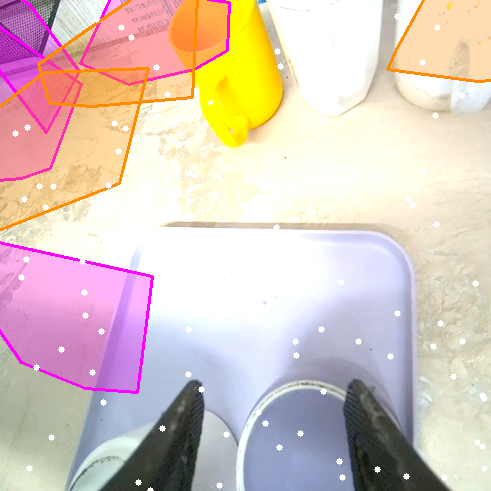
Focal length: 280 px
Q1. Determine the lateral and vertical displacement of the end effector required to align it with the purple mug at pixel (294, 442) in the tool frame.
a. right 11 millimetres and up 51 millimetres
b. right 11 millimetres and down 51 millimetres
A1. b. right 11 millimetres and down 51 millimetres

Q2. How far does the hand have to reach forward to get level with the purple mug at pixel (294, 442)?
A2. 15 millimetres.

